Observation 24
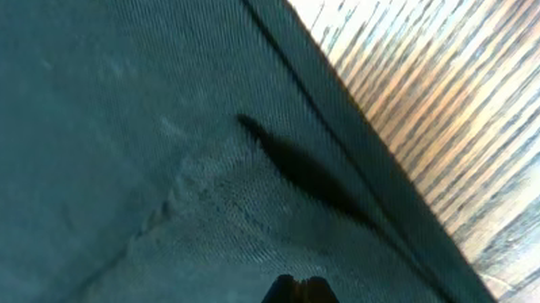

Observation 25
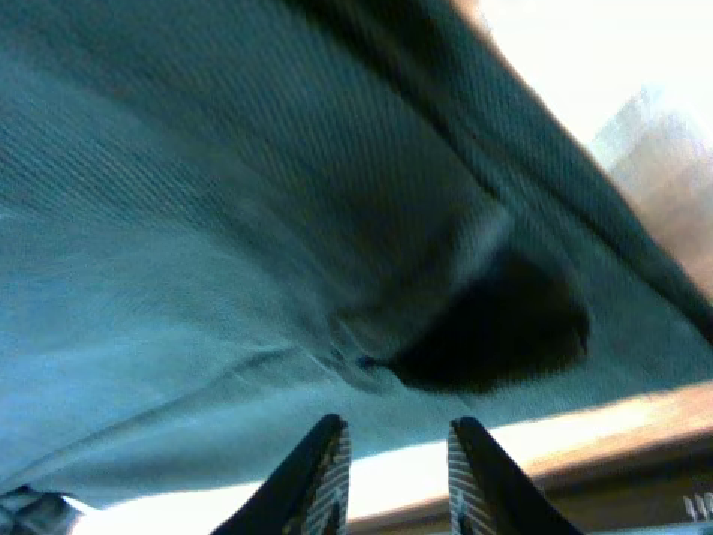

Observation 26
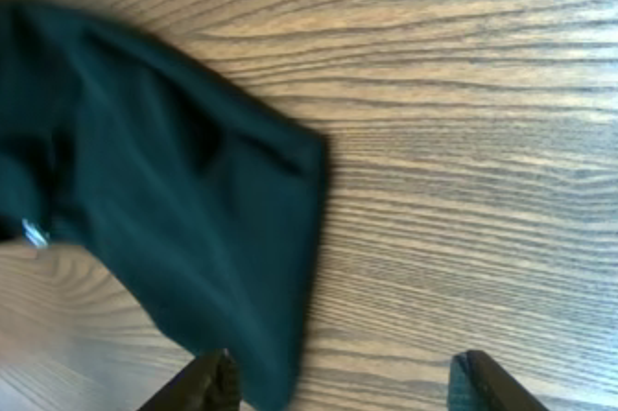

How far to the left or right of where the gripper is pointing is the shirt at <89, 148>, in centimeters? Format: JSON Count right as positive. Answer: {"right_cm": -17.2}
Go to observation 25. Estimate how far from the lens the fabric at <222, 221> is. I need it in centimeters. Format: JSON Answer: {"value_cm": 9.6}
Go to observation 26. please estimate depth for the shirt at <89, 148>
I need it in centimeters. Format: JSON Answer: {"value_cm": 40.4}
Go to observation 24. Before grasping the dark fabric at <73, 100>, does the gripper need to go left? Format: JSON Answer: {"value": true}
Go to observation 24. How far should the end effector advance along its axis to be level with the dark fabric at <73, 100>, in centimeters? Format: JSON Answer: {"value_cm": 4.8}
